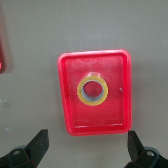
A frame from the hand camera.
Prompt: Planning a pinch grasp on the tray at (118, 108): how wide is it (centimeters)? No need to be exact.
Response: 26 cm.

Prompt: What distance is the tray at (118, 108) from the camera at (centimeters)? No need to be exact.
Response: 56 cm.

